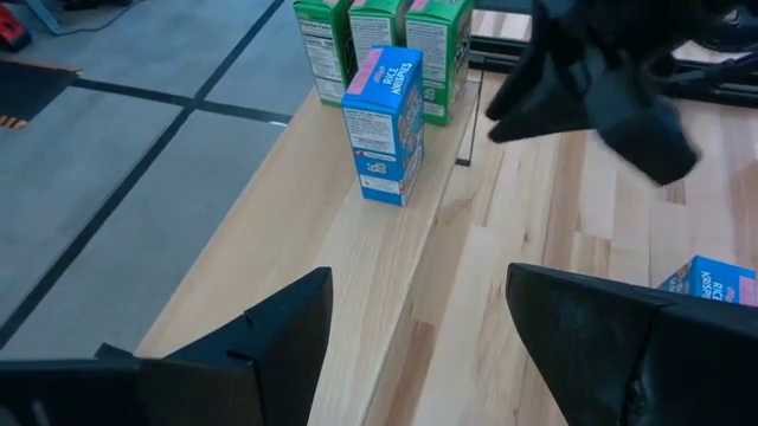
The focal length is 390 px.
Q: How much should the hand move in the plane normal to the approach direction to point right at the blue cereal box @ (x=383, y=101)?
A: Centering the claw on the blue cereal box @ (x=383, y=101) means moving it 1.0 centimeters to the left and 3.9 centimeters up.
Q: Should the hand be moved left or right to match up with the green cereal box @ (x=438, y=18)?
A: To bring the tool in line with the green cereal box @ (x=438, y=18), nudge it right.
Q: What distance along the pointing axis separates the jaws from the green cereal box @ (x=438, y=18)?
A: Projected onto the approach axis, the distance from the fingertips to the green cereal box @ (x=438, y=18) comes to 26.3 centimeters.
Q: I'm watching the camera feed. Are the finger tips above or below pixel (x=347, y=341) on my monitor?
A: The finger tips appear above pixel (x=347, y=341) in the photo.
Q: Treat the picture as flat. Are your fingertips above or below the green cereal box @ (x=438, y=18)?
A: In the picture, the fingertips are below the green cereal box @ (x=438, y=18).
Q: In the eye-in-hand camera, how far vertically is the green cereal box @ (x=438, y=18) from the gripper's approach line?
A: In the gripper's frame, the green cereal box @ (x=438, y=18)'s up/down displacement from the approach line is 10.3 centimeters up.
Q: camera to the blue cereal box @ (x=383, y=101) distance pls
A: The blue cereal box @ (x=383, y=101) has a depth from the camera of 27.3 centimeters.
